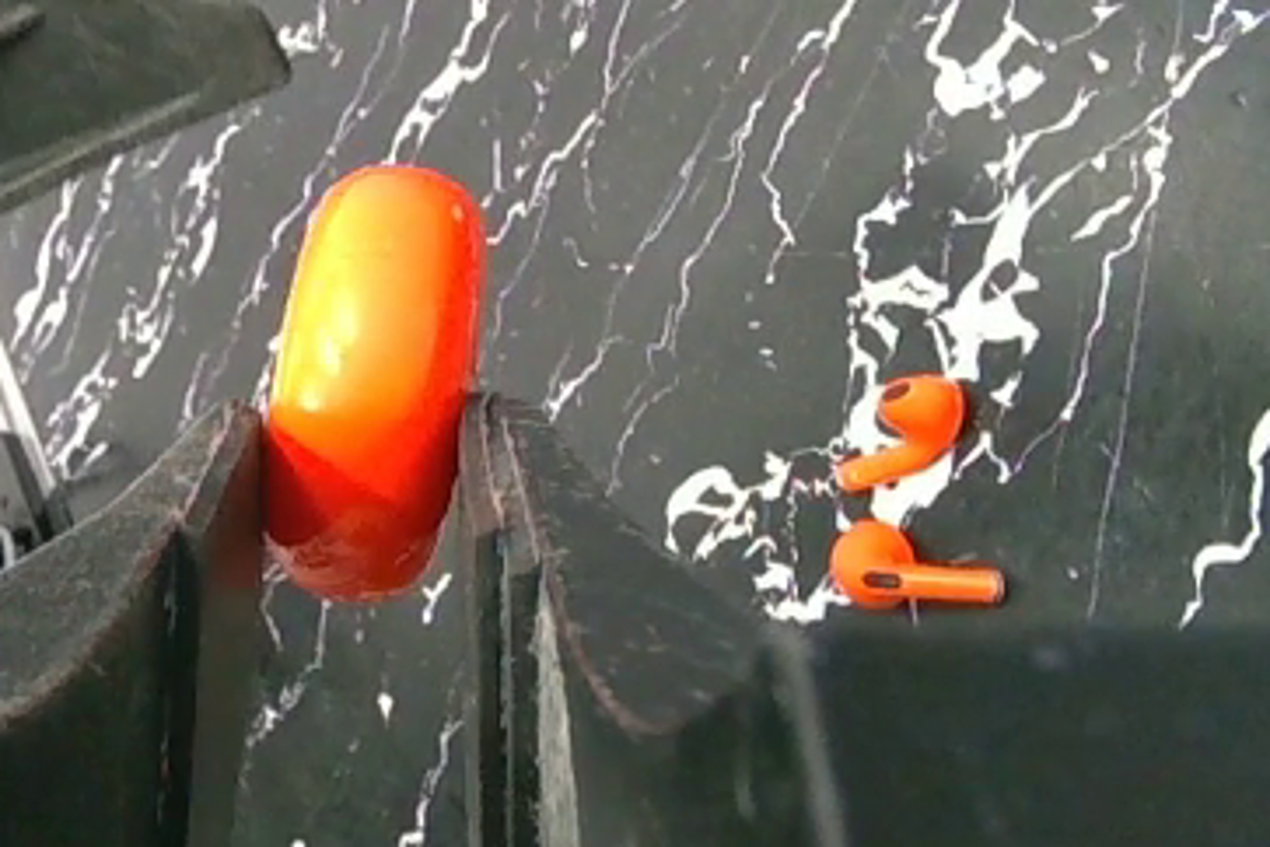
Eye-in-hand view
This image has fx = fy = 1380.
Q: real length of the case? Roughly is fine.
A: 46 mm
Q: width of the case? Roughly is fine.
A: 19 mm
